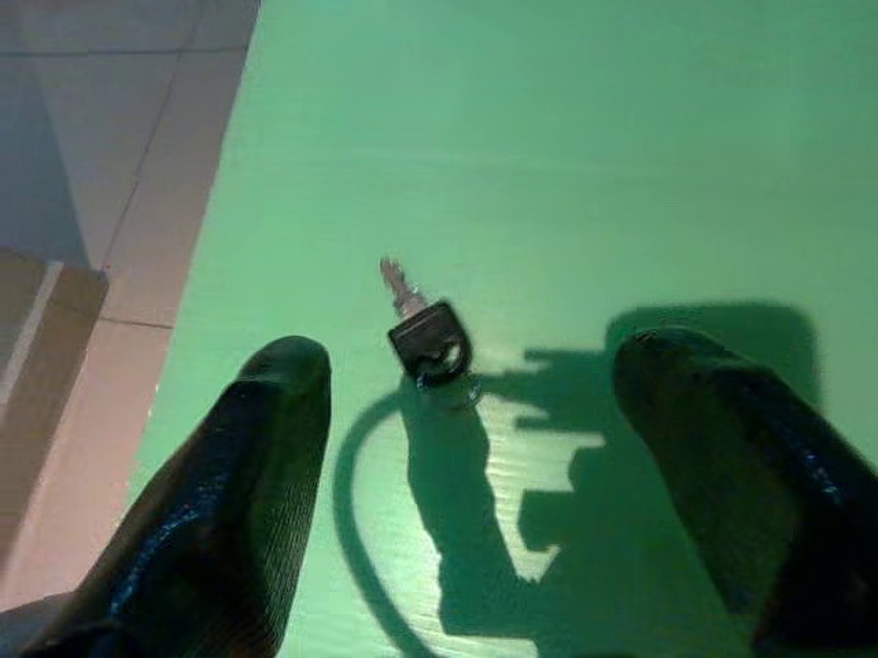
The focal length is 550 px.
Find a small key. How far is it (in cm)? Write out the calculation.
Location: (431, 342)
Edges: (388, 334), (448, 304)
Size in pixels = sqrt((448 - 388)^2 + (334 - 304)^2) = 67 px
Actual size: about 1.9 cm
Distance from the camera = focal length * actual size / size in pixels = 550 * 1.9 / 67 = 15.6 cm
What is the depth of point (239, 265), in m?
0.174
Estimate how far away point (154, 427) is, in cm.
16.5
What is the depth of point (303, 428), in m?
0.082
